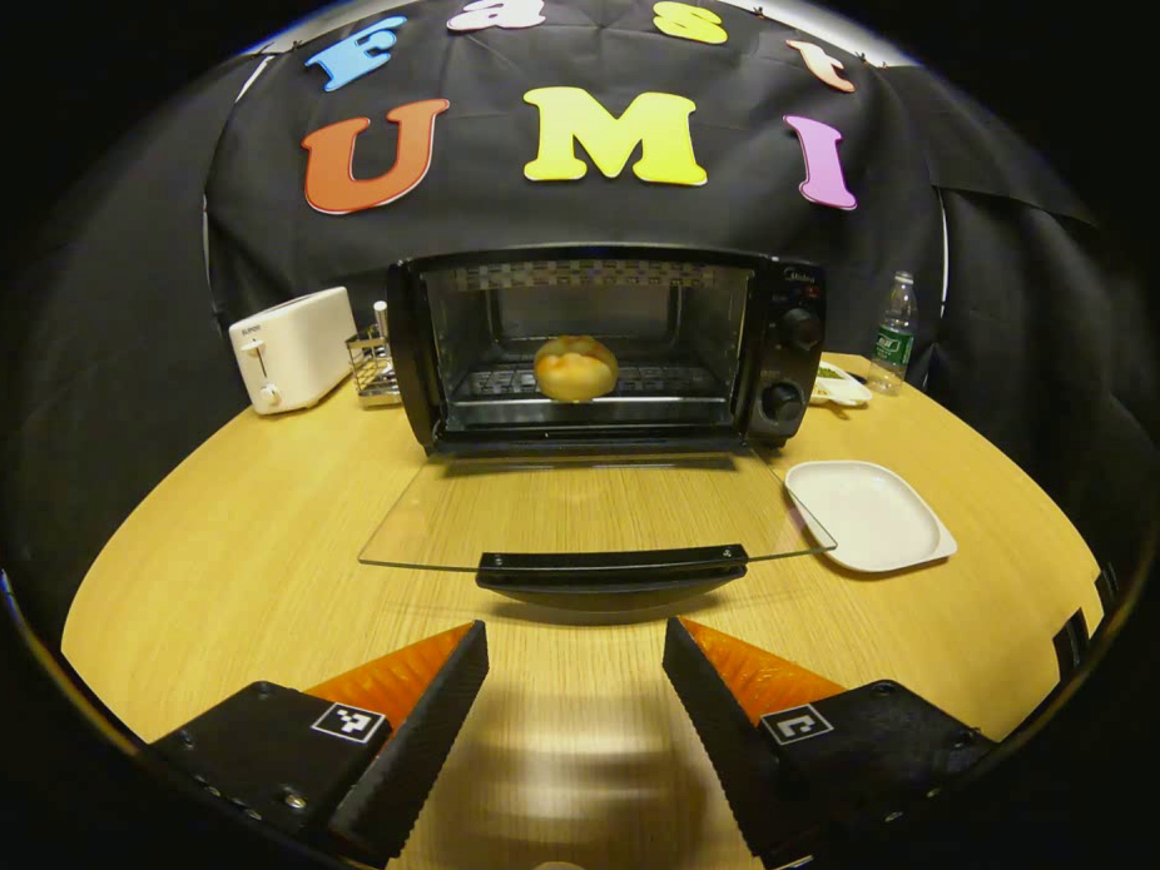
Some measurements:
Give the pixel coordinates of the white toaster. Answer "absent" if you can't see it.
(291, 347)
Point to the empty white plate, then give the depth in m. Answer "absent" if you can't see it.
(871, 515), 0.253 m
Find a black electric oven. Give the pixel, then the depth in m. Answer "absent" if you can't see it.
(789, 326), 0.245 m
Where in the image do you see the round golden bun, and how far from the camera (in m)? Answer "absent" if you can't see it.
(575, 367), 0.283 m
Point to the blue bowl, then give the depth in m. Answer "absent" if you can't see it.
absent
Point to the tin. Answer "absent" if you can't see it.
absent
